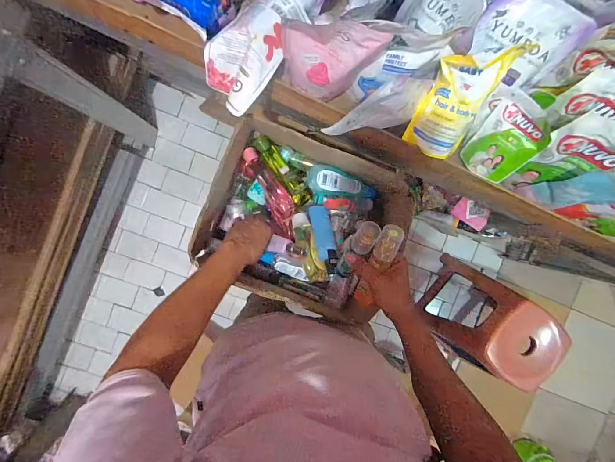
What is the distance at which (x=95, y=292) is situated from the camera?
4.193 feet

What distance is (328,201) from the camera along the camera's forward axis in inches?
28.06

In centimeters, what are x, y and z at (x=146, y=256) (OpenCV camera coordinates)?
(-64.9, 10.2, 131.8)

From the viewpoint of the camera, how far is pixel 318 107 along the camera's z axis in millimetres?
553

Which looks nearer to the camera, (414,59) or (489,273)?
(414,59)

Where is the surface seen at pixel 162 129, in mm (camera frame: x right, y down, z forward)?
(-563, -394, 1274)

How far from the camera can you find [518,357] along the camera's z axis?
1013 mm

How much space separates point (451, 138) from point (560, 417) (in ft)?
6.08

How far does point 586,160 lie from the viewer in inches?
18.91

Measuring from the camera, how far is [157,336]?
1.261 ft

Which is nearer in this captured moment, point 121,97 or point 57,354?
point 121,97

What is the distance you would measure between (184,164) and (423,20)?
1.06 meters

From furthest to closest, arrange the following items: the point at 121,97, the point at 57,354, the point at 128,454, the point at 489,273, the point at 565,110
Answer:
1. the point at 489,273
2. the point at 57,354
3. the point at 121,97
4. the point at 565,110
5. the point at 128,454

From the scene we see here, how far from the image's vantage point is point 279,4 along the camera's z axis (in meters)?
0.48

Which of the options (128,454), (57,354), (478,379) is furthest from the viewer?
(478,379)

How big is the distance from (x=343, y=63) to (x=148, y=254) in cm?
116.5

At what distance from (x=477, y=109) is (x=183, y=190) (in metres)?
1.10

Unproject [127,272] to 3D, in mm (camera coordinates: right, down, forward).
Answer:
(-718, 167, 1308)

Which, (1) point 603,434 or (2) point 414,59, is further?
(1) point 603,434

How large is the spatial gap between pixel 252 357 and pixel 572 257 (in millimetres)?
1037

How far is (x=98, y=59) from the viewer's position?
87.5 centimetres

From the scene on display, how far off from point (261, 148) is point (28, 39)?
1.513 ft

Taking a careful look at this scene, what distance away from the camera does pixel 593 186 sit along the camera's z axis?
502 mm
